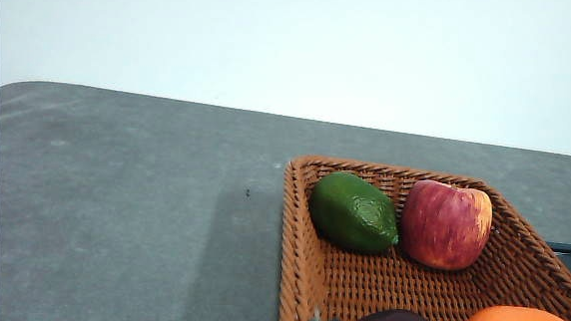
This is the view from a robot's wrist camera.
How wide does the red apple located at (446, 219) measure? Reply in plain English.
The physical width of the red apple located at (446, 219) comes out to 6.8 centimetres.
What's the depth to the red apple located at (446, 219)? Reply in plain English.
The depth of the red apple located at (446, 219) is 34.3 centimetres.
